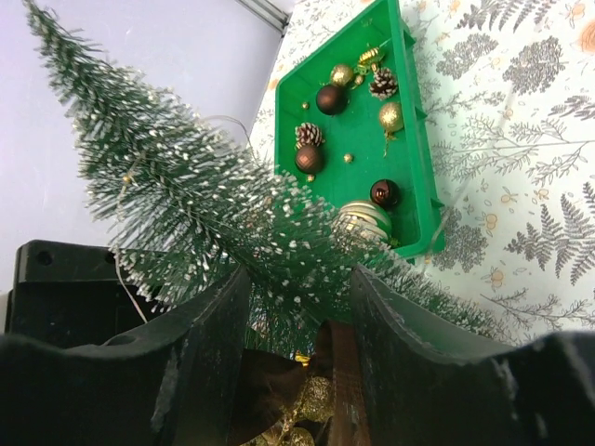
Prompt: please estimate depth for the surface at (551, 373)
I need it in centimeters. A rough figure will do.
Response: 3

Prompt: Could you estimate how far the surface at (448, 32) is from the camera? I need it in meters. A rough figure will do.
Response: 0.48

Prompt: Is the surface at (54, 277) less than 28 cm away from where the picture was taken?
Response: yes

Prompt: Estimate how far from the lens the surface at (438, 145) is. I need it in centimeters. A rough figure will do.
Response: 45

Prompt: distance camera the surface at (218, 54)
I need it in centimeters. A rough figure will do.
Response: 80

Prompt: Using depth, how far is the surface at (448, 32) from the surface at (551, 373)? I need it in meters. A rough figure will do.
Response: 0.54

